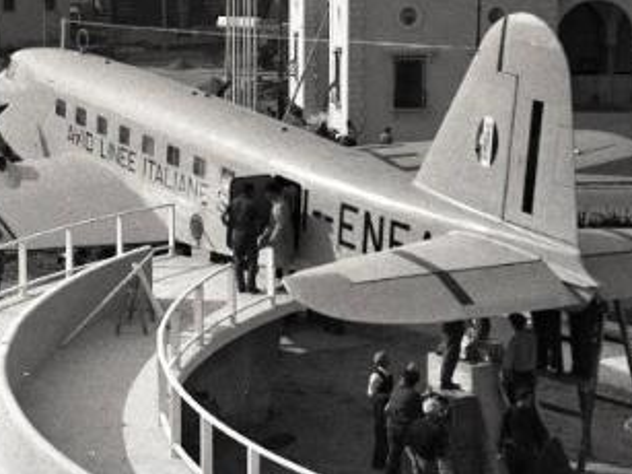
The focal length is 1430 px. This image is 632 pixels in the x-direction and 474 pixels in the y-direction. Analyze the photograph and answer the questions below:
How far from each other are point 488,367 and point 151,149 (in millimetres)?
10871

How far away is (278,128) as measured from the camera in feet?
75.3

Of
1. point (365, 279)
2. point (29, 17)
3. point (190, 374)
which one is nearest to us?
point (365, 279)

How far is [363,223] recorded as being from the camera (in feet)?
63.6

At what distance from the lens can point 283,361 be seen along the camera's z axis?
70.4ft

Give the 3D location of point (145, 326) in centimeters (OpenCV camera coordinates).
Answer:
(-215, 113, 1802)

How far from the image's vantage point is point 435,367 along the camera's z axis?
1836 cm

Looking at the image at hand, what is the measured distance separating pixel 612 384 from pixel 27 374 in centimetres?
888

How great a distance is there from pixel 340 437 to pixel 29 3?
5890 cm

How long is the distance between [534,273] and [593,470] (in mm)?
2966

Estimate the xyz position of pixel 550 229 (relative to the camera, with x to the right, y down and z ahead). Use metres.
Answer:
(2.55, -0.08, 15.86)

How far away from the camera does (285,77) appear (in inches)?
1919

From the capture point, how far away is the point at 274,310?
18.7 m

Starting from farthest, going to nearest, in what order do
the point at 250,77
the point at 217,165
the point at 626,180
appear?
the point at 250,77 → the point at 626,180 → the point at 217,165

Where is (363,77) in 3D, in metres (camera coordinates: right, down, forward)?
(1.33, -4.49, 40.32)

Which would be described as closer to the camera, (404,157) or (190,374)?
(190,374)

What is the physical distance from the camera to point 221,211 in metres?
23.0

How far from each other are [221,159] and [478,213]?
6.89m

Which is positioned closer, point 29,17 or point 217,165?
point 217,165

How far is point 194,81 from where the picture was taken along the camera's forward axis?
184ft

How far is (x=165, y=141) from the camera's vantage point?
24.8 m

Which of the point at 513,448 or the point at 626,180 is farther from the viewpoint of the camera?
the point at 626,180

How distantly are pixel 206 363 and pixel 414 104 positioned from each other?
23.4m
